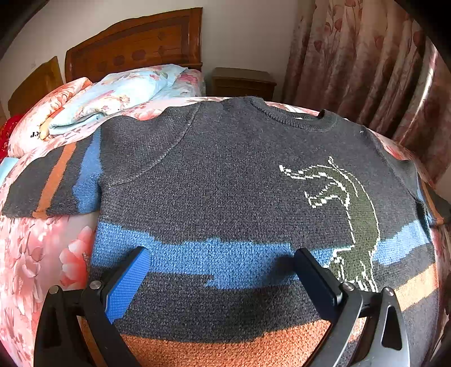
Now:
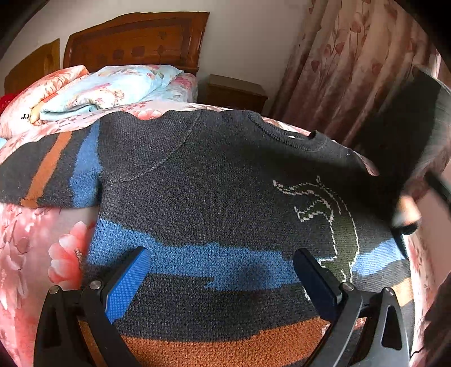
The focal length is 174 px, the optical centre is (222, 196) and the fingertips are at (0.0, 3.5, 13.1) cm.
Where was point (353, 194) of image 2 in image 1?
[370, 173]
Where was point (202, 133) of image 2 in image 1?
[202, 125]
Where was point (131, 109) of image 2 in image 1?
[132, 112]
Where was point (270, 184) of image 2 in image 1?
[276, 170]
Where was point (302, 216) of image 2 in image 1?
[314, 201]
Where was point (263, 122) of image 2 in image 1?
[266, 107]
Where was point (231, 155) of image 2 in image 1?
[233, 144]
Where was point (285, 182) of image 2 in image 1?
[294, 166]
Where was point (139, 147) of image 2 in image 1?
[138, 147]
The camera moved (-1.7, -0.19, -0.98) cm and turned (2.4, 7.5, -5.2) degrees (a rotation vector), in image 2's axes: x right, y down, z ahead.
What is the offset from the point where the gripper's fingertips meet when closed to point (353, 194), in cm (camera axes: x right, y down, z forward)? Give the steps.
Match in image 1: (370, 173)
Lens distortion: too large to triangulate
Estimated depth ≈ 19.5 cm
Right of the camera ≈ 18.7 cm
Down from the camera ≈ -0.3 cm
Offset = (right, down, depth) - fingertips = (18.7, -0.3, 19.5) - (0.0, 3.5, 13.1) = (18.7, -3.8, 6.4) cm
Would the fingertips close on that exact spot? no
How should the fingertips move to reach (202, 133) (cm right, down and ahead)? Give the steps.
Match in image 1: (202, 125)
Lens distortion: small
Corrected for the turn = (202, 125) rotated by (-2.4, -7.5, 5.2) degrees = (185, 129)
Parallax in x = 185 - 202 = -17 px
Pixels from centre = 185 - 222 = -37 px
Depth = (focal length * move right - pixels from centre * move ahead) / parallax = (174 * (-1.7) - (-37) * (-0.98)) / (-17) = (-295.8 - 36.26) / (-17) = -332.06 / (-17) = 19.5 cm
Right of the camera ≈ -2.3 cm
Down from the camera ≈ -7.4 cm
Offset = (right, down, depth) - fingertips = (-2.3, -7.4, 19.5) - (0.0, 3.5, 13.1) = (-2.3, -10.9, 6.4) cm
Would the fingertips close on that exact spot? no
